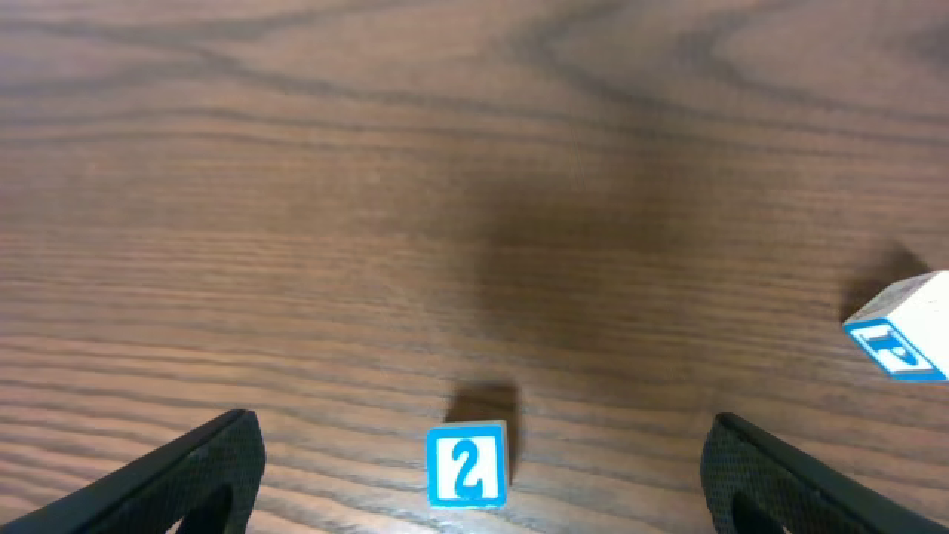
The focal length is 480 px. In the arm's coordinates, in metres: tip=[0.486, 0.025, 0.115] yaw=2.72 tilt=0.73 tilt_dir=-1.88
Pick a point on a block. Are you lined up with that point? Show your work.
Block: pixel (466, 445)
Where the gripper would land if it went straight down: (501, 419)
Offset right in the picture ~ -0.012 m
Offset up in the picture ~ -0.010 m
Picture right, in the arm's axes = (cos(yaw), sin(yaw)) = (cos(2.72), sin(2.72)) = (-0.912, 0.409)
Picture up, in the arm's axes = (-sin(yaw), cos(yaw)) = (-0.409, -0.912)
Move = offset right * picture right + offset up * picture up = -0.012 * (-0.912, 0.409) + (-0.010) * (-0.409, -0.912) = (0.015, 0.004) m
Goal = tip + move = (0.486, 0.025) + (0.015, 0.004) = (0.501, 0.029) m
Length of the move = sqrt(0.015**2 + 0.004**2) = 0.016 m
Lined up (within 0.02 m)? 0.016 < 0.02, so yes
